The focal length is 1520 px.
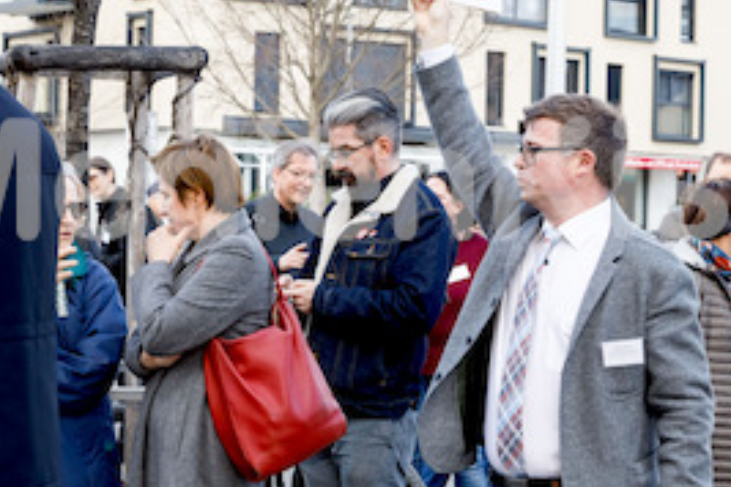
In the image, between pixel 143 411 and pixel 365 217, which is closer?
pixel 143 411

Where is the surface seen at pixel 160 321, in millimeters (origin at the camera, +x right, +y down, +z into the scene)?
(-595, 226, 4398)

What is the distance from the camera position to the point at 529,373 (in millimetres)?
3836

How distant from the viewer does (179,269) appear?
4.64 m

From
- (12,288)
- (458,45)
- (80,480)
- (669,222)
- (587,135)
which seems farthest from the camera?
(458,45)

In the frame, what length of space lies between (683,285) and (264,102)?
96.2 ft

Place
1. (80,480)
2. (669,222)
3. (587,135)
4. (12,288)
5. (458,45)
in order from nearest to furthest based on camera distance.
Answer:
(12,288) → (587,135) → (80,480) → (669,222) → (458,45)

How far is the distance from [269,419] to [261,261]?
482 mm

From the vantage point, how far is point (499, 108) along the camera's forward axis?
145 feet

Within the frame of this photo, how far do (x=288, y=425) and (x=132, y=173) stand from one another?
2185 millimetres

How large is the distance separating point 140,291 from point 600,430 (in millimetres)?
1549

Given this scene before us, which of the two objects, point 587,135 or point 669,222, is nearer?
point 587,135

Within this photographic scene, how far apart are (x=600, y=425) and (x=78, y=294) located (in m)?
1.87

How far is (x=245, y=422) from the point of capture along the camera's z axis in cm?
439

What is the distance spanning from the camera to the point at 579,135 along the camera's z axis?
3.87 metres

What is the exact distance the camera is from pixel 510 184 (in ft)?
14.5

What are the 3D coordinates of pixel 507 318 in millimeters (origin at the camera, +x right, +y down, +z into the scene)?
(368, 195, 3979)

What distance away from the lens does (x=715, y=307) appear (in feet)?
17.8

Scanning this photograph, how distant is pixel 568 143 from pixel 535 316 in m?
0.44

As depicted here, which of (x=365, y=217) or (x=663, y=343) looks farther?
(x=365, y=217)

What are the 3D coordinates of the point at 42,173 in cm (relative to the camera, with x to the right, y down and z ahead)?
(-73, -16, 343)

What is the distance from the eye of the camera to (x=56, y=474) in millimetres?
3357

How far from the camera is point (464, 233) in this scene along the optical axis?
8.35m
